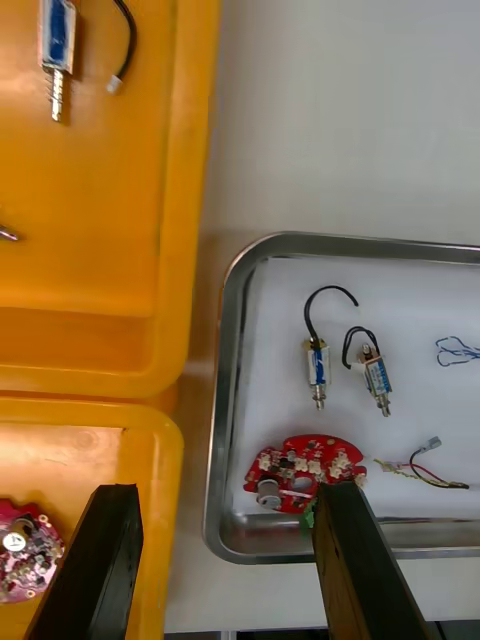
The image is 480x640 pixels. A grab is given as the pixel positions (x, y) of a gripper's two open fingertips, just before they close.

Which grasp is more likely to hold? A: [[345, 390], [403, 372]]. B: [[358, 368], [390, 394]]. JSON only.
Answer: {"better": "A", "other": "slips"}

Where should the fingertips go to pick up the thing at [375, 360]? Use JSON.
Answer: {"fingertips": [[351, 388], [397, 374]]}

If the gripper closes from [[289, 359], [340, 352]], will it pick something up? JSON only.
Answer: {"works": true}

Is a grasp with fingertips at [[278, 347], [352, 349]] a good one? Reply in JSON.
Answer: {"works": true}

